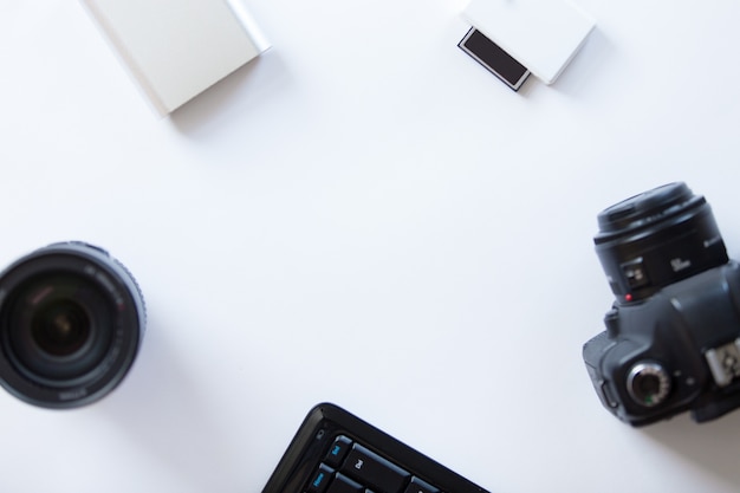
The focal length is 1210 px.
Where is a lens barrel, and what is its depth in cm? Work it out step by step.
Location: (657, 240)
Edges: (602, 263), (713, 219)
Size in the image = sqrt((713 - 602)^2 + (263 - 219)^2) = 119 px
Actual size ≈ 6.4 cm
Distance = focal length * actual size / size in the image = 1210 * 6.4 / 119 = 65.1 cm
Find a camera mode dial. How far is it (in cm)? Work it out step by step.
Location: (648, 383)
Edges: (637, 363), (657, 404)
Size in the image = sqrt((657 - 637)^2 + (404 - 363)^2) = 46 px
Actual size ≈ 2.4 cm
Distance = focal length * actual size / size in the image = 1210 * 2.4 / 46 = 63.1 cm
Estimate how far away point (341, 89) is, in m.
0.720
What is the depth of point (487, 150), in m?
0.721
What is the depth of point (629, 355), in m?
0.648
